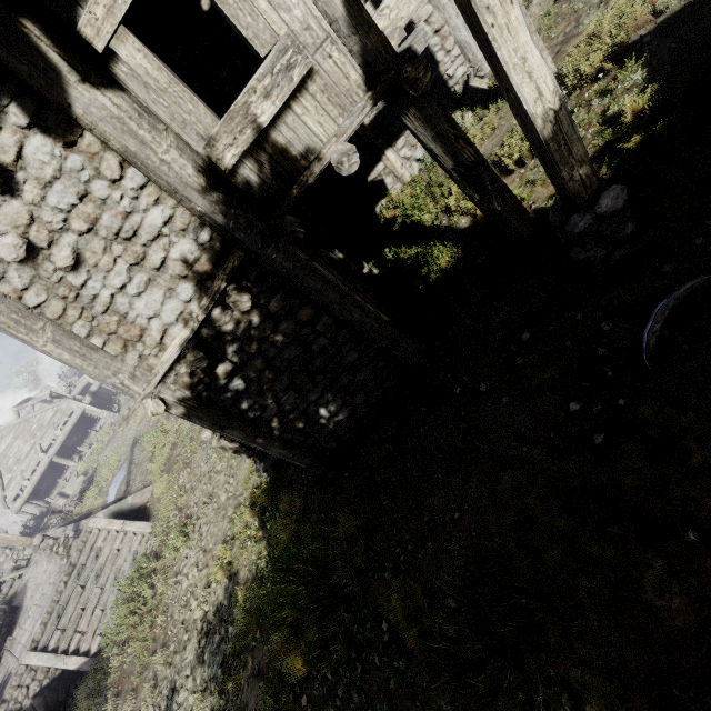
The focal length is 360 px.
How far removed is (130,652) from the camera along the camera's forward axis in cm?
941

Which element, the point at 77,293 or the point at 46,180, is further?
the point at 77,293

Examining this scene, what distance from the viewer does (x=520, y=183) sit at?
567 centimetres

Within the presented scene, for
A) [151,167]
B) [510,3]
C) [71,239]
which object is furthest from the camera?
[71,239]

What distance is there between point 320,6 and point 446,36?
5737 mm

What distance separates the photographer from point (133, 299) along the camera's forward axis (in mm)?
4285

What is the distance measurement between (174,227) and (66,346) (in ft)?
6.62

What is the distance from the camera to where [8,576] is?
1631cm

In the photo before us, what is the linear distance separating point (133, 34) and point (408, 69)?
255 centimetres

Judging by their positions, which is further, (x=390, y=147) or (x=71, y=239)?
(x=390, y=147)

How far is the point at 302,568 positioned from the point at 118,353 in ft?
12.6

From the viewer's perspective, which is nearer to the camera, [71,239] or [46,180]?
[46,180]

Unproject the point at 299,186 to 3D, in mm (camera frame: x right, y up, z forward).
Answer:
(-630, 1903, 3992)

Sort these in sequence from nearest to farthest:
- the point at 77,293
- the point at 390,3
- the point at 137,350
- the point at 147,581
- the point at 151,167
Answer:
the point at 151,167
the point at 77,293
the point at 137,350
the point at 390,3
the point at 147,581

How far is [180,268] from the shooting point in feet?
13.8

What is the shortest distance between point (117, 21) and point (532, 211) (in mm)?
5271

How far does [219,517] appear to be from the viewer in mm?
9555

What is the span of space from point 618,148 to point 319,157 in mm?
3827

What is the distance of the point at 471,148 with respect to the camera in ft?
13.7

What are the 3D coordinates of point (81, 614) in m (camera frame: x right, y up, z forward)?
(-8.59, -8.14, 11.16)

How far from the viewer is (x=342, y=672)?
4.36 meters

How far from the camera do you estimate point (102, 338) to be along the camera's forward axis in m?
4.46

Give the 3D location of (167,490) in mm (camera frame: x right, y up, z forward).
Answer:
(-6902, -4948, 13031)
